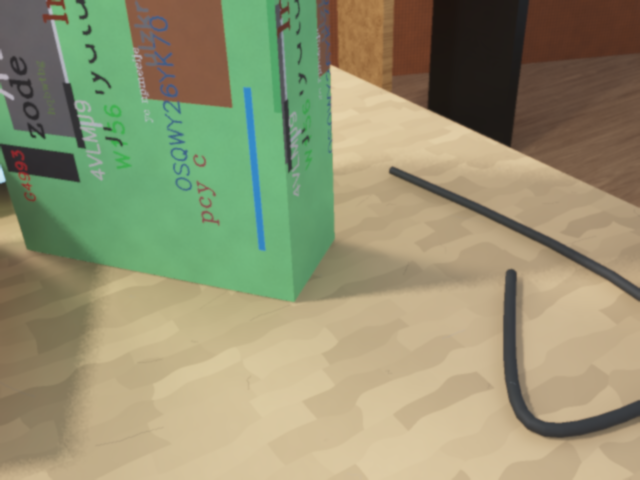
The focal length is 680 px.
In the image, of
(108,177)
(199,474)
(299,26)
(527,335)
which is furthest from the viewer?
(108,177)

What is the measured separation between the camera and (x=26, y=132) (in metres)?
0.330

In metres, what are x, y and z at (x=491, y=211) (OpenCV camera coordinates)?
(0.097, -0.016, 0.385)

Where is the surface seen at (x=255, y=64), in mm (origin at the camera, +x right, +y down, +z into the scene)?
(-26, -69, 268)

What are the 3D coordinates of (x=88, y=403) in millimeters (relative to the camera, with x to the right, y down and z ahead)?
(-94, 66, 275)

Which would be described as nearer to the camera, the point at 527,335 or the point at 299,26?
the point at 299,26

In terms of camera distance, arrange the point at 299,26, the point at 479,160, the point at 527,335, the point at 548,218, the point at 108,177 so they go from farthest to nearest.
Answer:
the point at 479,160 > the point at 548,218 > the point at 108,177 > the point at 527,335 > the point at 299,26

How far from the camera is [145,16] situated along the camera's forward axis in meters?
0.274

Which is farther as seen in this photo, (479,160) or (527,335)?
(479,160)

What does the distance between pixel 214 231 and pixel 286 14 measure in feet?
0.353

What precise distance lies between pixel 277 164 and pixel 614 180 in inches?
86.16

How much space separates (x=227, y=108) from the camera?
28.3 centimetres

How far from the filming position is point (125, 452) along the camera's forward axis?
253 mm

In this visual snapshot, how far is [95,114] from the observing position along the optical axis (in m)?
0.309

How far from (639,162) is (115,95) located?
7.786 feet

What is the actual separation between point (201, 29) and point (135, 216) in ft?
0.349

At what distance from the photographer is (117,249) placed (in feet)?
1.148

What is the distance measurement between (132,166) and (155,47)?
6.2cm

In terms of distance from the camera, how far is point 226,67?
27.3cm

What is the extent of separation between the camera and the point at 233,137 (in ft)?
0.950

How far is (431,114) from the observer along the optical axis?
52.5 centimetres

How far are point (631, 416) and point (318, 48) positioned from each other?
0.651 ft

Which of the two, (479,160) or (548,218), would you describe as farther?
(479,160)
